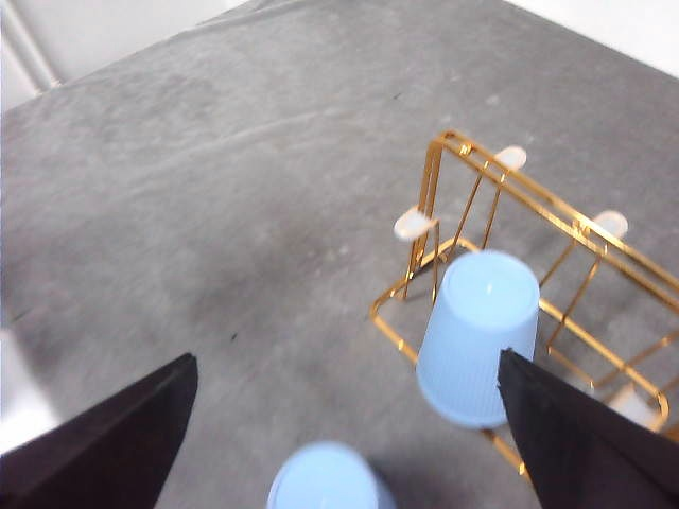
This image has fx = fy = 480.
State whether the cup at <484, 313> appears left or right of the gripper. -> right
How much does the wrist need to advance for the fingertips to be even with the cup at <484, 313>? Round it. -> 6 in
